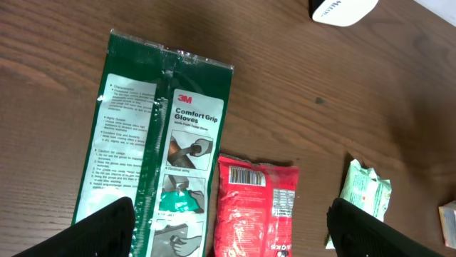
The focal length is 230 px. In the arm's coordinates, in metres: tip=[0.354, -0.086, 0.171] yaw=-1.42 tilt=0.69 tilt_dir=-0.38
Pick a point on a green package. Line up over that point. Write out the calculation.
Green package: at (162, 100)
Where the gripper would land: (168, 178)
Offset right in the picture ≈ -0.010 m
Offset up in the picture ≈ 0.085 m
Picture right, in the arm's axes = (cos(yaw), sin(yaw)) = (cos(-1.42), sin(-1.42)) = (0.150, -0.989)
Picture up, in the arm's axes = (-sin(yaw), cos(yaw)) = (0.989, 0.150)
Move = offset right × picture right + offset up × picture up = -0.010 × (0.150, -0.989) + 0.085 × (0.989, 0.150) = (0.083, 0.023) m
Goal = tip + move = (0.354, -0.086) + (0.083, 0.023) = (0.437, -0.063) m
Distance to move = √(0.083² + 0.023²) = 0.086 m
Lined up before the move (within 0.02 m)? 0.086 ≥ 0.02, so no
